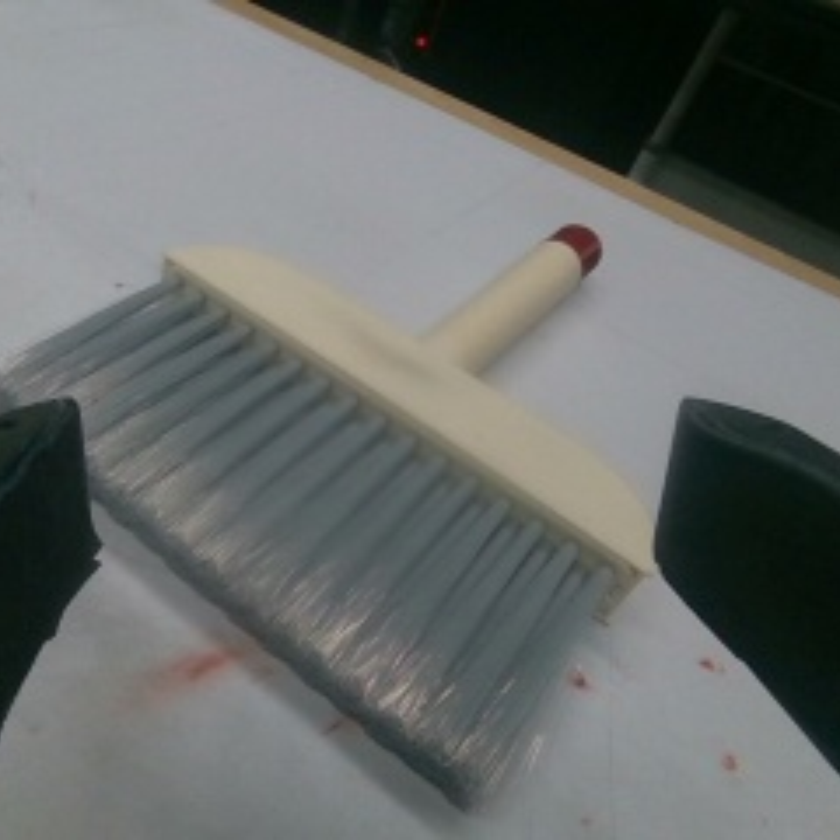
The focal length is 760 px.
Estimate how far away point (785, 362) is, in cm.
32.7
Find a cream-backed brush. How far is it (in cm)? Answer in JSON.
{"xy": [362, 474], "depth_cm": 19.1}
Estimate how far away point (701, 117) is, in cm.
150.0
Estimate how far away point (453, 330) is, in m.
0.255
